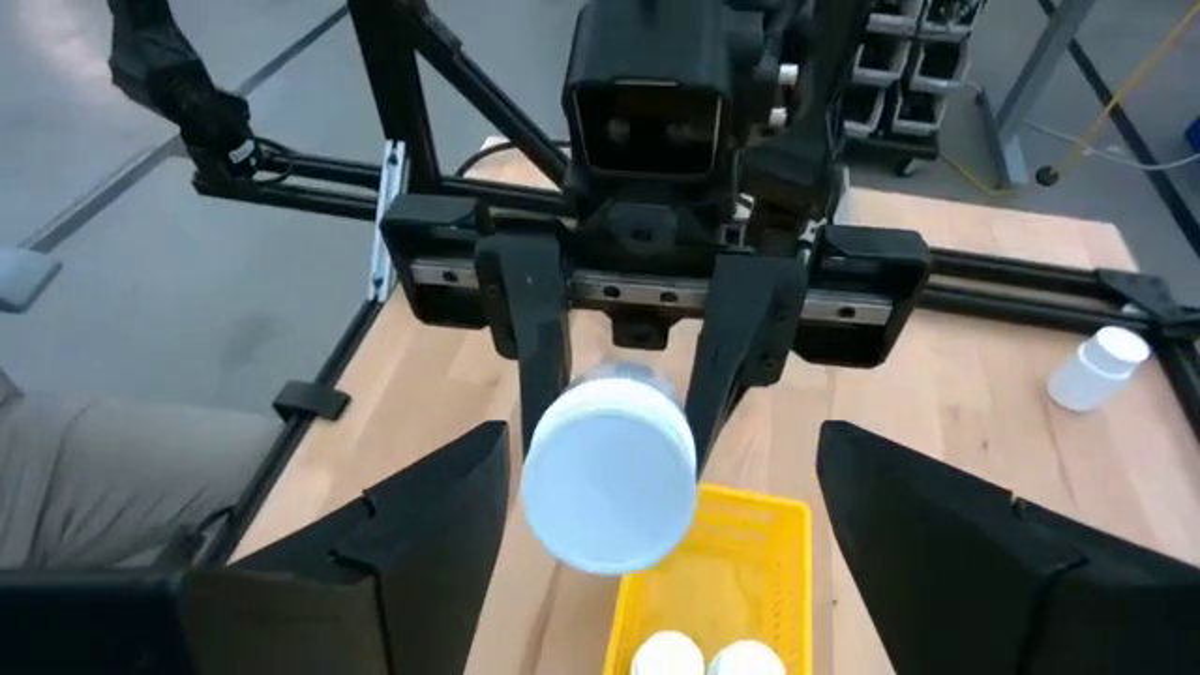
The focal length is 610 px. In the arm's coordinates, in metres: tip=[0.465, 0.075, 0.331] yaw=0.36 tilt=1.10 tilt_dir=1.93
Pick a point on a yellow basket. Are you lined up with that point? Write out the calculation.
Yellow basket: pixel (726, 591)
Where the gripper would land if it went straight down: (655, 482)
Gap right in the image: about 0.075 m
Gap up in the image: about 0.096 m (measured in the arm's xy plane; from this camera angle, the point appears below the landing spot)
Image right, in the arm's axes = (cos(yaw), sin(yaw)) = (cos(0.36), sin(0.36)) = (0.936, 0.352)
Image up, in the arm's axes = (-sin(yaw), cos(yaw)) = (-0.352, 0.936)
Move = gap right * image right + gap up * image up = 0.075 * (0.936, 0.352) + 0.096 * (-0.352, 0.936) = (0.036, 0.116) m
Goal = tip + move = (0.465, 0.075) + (0.036, 0.116) = (0.501, 0.191) m
Length of the move = sqrt(0.036^2 + 0.116^2) = 0.121 m
Lined up (within 0.02 m)? 0.121 >= 0.02, so no
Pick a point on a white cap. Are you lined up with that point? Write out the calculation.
White cap: pixel (610, 462)
Where the gripper would land if it went straight down: (655, 482)
Gap right in the image: about -0.008 m
Gap up in the image: about 0.003 m
Image right, in the arm's axes = (cos(yaw), sin(yaw)) = (cos(0.36), sin(0.36)) = (0.936, 0.352)
Image up, in the arm's axes = (-sin(yaw), cos(yaw)) = (-0.352, 0.936)
Move = gap right * image right + gap up * image up = -0.008 * (0.936, 0.352) + 0.003 * (-0.352, 0.936) = (-0.009, 0.000) m
Goal = tip + move = (0.465, 0.075) + (-0.009, 0.000) = (0.456, 0.075) m
Length of the move = sqrt((-0.009)^2 + 0.000^2) = 0.009 m
Lined up (within 0.02 m)? 0.009 < 0.02, so yes
